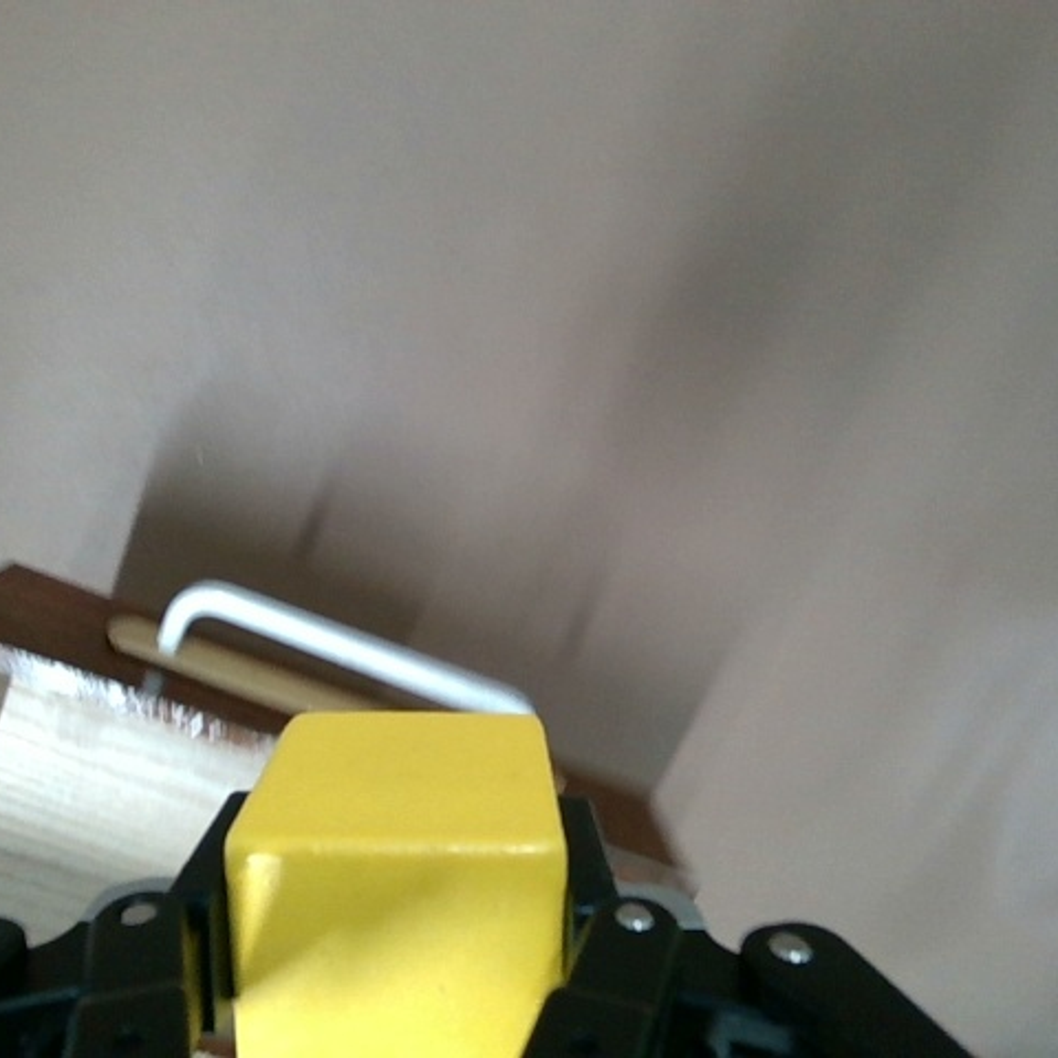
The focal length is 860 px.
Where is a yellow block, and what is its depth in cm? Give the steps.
Pixel: (400, 858)
Opposite edges: (230, 884), (565, 884)
Size in pixels = 565 - 230 = 335 px
True size ≈ 4.8 cm
Depth = focal length · true size / size in pixels = 860 · 4.8 / 335 = 12.3 cm
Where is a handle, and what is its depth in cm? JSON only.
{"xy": [417, 673], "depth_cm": 37.8}
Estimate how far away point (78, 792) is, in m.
0.410
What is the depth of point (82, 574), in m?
0.502
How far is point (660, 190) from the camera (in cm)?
45.0
